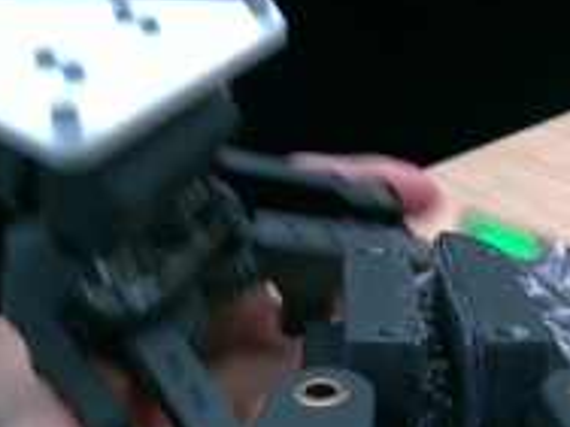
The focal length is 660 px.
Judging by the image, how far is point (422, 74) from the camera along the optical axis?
1.267 meters

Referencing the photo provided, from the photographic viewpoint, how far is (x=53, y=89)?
0.124 meters

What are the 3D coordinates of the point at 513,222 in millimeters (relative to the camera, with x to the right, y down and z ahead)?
(162, 6, 451)

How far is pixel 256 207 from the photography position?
192mm

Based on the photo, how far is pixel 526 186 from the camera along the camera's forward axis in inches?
19.49

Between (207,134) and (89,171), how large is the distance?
27mm

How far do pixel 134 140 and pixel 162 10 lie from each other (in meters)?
0.029

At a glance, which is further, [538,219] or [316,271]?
[538,219]

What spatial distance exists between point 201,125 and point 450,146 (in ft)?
4.157

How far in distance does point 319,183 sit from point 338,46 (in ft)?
3.353

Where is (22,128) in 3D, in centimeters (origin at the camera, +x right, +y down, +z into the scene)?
(-4.4, -1.4, 11.9)

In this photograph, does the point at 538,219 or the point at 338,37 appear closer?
the point at 538,219

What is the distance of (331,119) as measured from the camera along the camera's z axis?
1.204m

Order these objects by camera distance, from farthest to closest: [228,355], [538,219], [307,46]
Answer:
1. [307,46]
2. [538,219]
3. [228,355]

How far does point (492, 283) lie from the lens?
8.4 centimetres

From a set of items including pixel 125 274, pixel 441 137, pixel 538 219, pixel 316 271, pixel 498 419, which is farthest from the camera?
pixel 441 137

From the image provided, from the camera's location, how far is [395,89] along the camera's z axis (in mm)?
1248

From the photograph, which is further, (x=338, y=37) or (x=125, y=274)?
(x=338, y=37)

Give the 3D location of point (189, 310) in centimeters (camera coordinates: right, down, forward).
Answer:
(-2.3, 2.4, 16.4)

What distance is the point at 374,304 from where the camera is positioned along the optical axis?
8.1 cm

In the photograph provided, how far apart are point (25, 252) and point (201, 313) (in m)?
0.045

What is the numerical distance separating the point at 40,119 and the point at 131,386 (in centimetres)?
7.8

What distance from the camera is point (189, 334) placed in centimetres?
16.0
